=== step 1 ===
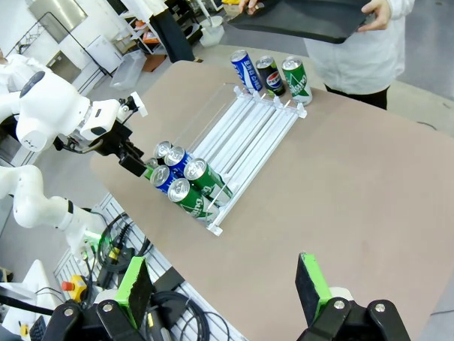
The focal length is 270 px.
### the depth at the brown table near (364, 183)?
51.8 cm.

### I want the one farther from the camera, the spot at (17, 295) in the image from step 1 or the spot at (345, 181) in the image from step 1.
The spot at (17, 295) in the image from step 1.

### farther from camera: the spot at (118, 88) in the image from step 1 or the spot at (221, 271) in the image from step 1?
The spot at (118, 88) in the image from step 1.

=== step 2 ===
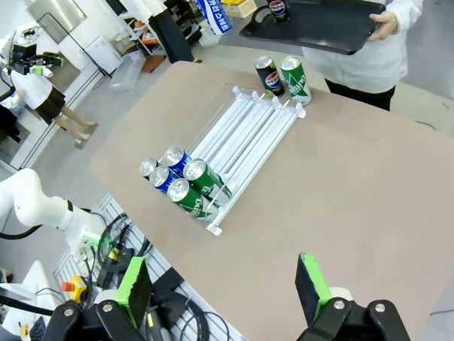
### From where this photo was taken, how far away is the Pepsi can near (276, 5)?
60.9 cm.

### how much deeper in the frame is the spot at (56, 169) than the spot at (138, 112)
217.5 cm.

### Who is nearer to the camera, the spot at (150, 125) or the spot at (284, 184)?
The spot at (284, 184).

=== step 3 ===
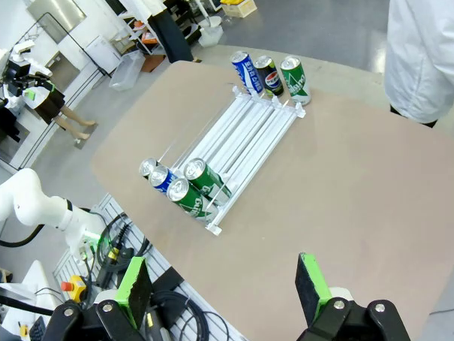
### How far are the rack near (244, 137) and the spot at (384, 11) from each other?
251.3 cm.

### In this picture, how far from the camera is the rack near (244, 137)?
71.3 cm.

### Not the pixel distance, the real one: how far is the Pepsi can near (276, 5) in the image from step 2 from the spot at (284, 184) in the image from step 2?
45.8 cm.

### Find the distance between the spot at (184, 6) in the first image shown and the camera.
313.6 cm.

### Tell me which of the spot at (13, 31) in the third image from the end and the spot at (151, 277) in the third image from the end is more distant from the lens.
The spot at (13, 31) in the third image from the end.

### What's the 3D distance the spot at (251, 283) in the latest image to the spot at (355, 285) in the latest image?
20.5 cm.

